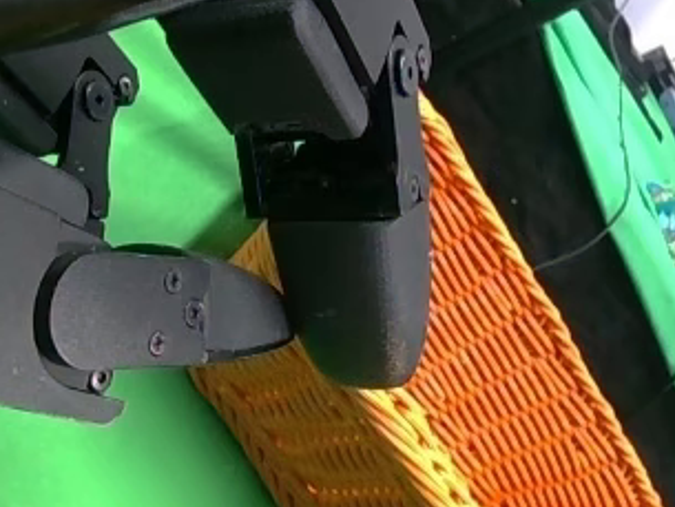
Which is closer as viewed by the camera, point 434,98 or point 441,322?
point 441,322

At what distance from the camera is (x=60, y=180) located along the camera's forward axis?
10.8 centimetres

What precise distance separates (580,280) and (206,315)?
0.803 metres

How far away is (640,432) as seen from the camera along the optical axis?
950 mm

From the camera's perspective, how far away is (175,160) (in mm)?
371

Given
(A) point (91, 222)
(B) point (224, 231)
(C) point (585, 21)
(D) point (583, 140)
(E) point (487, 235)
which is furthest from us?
(C) point (585, 21)

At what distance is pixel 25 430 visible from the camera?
0.837 feet

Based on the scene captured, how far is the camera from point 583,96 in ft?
2.754

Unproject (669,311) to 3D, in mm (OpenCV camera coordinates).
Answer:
(330, 57, 884)

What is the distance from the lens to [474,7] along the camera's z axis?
2.628 feet

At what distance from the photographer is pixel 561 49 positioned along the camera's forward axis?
0.823m

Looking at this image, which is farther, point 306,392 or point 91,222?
point 306,392

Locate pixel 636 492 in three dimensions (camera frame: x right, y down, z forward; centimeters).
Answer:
(15.6, 12.5, 46.9)

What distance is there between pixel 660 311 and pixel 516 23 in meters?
0.328

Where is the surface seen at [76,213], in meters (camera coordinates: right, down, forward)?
(-0.034, -0.005, 0.110)

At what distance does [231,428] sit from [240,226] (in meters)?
0.098

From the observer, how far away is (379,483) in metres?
0.299

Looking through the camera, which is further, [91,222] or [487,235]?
[487,235]

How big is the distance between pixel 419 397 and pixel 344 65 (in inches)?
14.19

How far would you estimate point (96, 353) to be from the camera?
0.107 metres

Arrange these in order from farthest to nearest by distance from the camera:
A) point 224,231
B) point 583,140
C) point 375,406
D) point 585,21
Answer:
point 585,21 > point 583,140 > point 224,231 > point 375,406

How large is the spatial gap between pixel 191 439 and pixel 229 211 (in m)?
0.114
